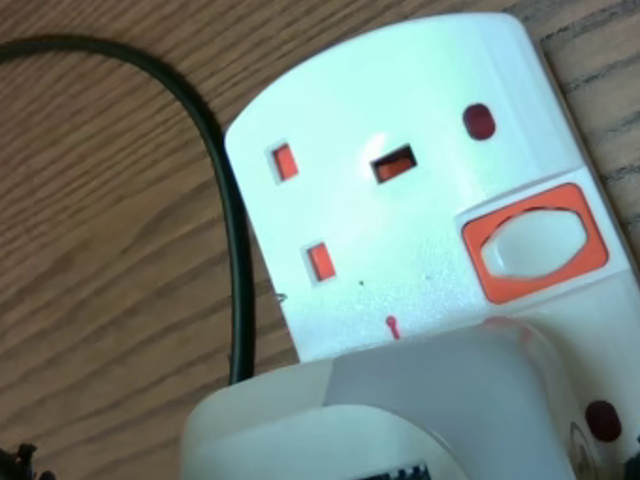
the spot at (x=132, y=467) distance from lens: 19 cm.
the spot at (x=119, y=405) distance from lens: 19 cm.
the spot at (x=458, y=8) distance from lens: 13 cm.
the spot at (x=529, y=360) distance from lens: 8 cm.
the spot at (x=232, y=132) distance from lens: 13 cm.
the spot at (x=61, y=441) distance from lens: 21 cm.
